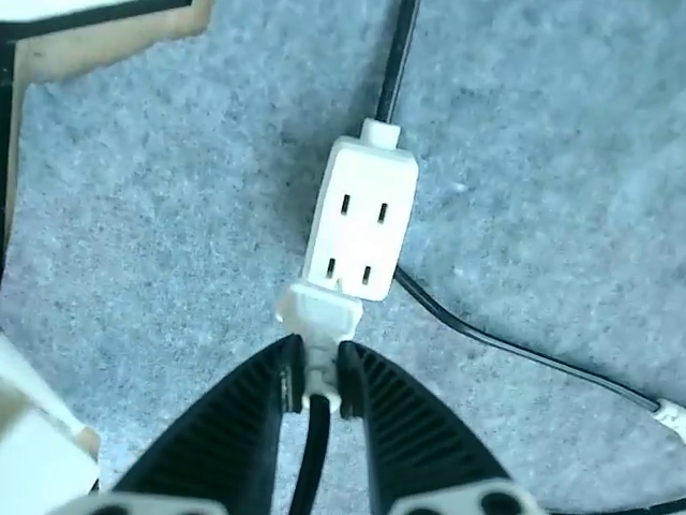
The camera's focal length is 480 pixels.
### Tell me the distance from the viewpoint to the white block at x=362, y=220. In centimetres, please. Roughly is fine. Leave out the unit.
15

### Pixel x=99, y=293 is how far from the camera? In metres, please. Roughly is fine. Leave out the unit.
0.19

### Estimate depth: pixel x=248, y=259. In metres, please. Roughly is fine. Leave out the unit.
0.18

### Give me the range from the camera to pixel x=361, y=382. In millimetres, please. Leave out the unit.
109

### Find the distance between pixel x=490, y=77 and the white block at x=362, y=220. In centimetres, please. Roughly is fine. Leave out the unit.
6

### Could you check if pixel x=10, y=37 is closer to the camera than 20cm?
Yes

